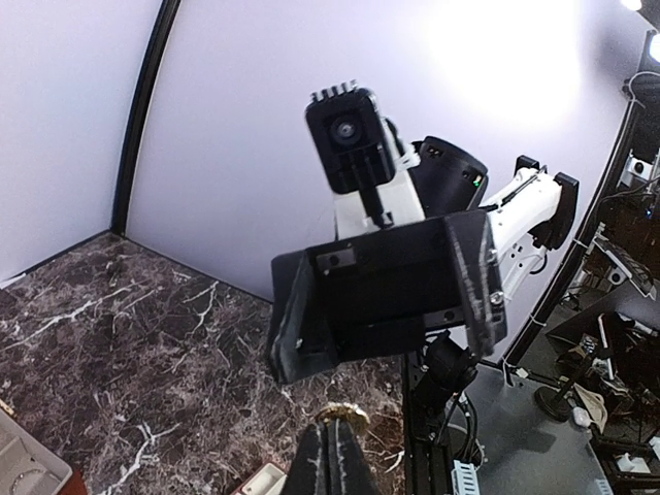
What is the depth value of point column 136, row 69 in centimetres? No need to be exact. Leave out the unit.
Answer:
63
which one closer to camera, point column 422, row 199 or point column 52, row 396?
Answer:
point column 422, row 199
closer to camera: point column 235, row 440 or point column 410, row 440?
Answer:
point column 235, row 440
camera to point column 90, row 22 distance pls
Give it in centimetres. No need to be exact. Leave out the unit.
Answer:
44
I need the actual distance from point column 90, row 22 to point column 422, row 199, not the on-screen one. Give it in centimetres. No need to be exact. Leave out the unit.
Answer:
62
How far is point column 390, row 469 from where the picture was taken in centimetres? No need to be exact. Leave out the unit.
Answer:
42
